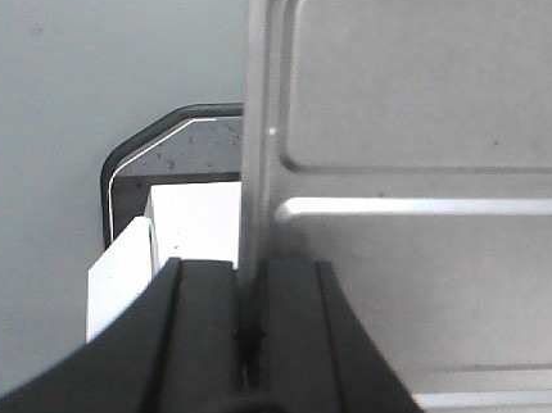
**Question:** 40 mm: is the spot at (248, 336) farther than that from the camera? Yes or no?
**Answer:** Yes

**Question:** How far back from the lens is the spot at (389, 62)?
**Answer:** Roughly 112 mm

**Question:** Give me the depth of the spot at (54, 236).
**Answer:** Roughly 1030 mm

